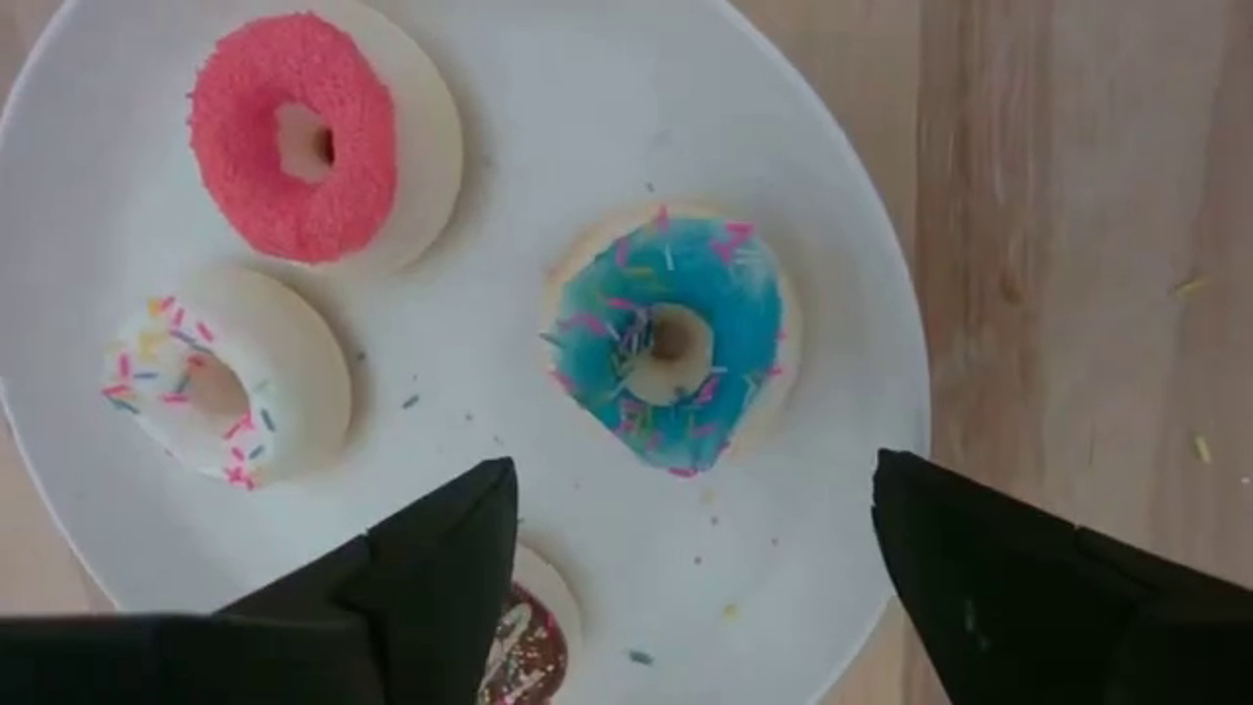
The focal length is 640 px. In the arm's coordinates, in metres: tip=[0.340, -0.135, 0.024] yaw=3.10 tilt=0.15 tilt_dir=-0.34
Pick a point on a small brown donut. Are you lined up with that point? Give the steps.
Small brown donut: at (513, 647)
Going straight down, the gripper lands at: (693, 446)
Offset right in the image ~ -0.041 m
Offset up in the image ~ -0.058 m
Image right, in the arm's axes = (cos(yaw), sin(yaw)) = (cos(3.10), sin(3.10)) = (-0.999, 0.042)
Image up, in the arm's axes = (-sin(yaw), cos(yaw)) = (-0.042, -0.999)
Move = offset right * image right + offset up * image up = -0.041 * (-0.999, 0.042) + (-0.058) * (-0.042, -0.999) = (0.043, 0.056) m
Target = tip + move = (0.340, -0.135) + (0.043, 0.056) = (0.383, -0.079) m
Distance to move = sqrt(0.043**2 + 0.056**2) = 0.071 m
Lined up (within 0.02 m)? 0.071 >= 0.02, so no
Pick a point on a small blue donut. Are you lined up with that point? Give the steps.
Small blue donut: at (670, 341)
Going straight down, the gripper lands at: (693, 446)
Offset right in the image ~ -0.005 m
Offset up in the image ~ 0.019 m
Image right, in the arm's axes = (cos(yaw), sin(yaw)) = (cos(3.10), sin(3.10)) = (-0.999, 0.042)
Image up, in the arm's axes = (-sin(yaw), cos(yaw)) = (-0.042, -0.999)
Move = offset right * image right + offset up * image up = -0.005 * (-0.999, 0.042) + 0.019 * (-0.042, -0.999) = (0.004, -0.019) m
Target = tip + move = (0.340, -0.135) + (0.004, -0.019) = (0.344, -0.154) m
Distance to move = sqrt(0.004**2 + (-0.019)**2) = 0.019 m
Lined up (within 0.02 m)? 0.019 < 0.02, so yes
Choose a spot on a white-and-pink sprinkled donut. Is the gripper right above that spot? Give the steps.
White-and-pink sprinkled donut: at (206, 382)
Going straight down, the gripper lands at: (693, 446)
Offset right in the image ~ -0.108 m
Offset up in the image ~ 0.005 m
Image right, in the arm's axes = (cos(yaw), sin(yaw)) = (cos(3.10), sin(3.10)) = (-0.999, 0.042)
Image up, in the arm's axes = (-sin(yaw), cos(yaw)) = (-0.042, -0.999)
Move = offset right * image right + offset up * image up = -0.108 * (-0.999, 0.042) + 0.005 * (-0.042, -0.999) = (0.108, -0.010) m
Target = tip + move = (0.340, -0.135) + (0.108, -0.010) = (0.448, -0.145) m
Distance to move = sqrt(0.108**2 + (-0.010)**2) = 0.108 m
Lined up (within 0.02 m)? 0.108 >= 0.02, so no
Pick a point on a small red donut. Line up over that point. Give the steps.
Small red donut: at (296, 134)
Going straight down, the gripper lands at: (693, 446)
Offset right in the image ~ -0.074 m
Offset up in the image ~ 0.056 m
Image right, in the arm's axes = (cos(yaw), sin(yaw)) = (cos(3.10), sin(3.10)) = (-0.999, 0.042)
Image up, in the arm's axes = (-sin(yaw), cos(yaw)) = (-0.042, -0.999)
Move = offset right * image right + offset up * image up = -0.074 * (-0.999, 0.042) + 0.056 * (-0.042, -0.999) = (0.072, -0.059) m
Target = tip + move = (0.340, -0.135) + (0.072, -0.059) = (0.412, -0.194) m
Distance to move = sqrt(0.072**2 + (-0.059)**2) = 0.093 m
Lined up already (within 0.02 m)? 0.093 >= 0.02, so no
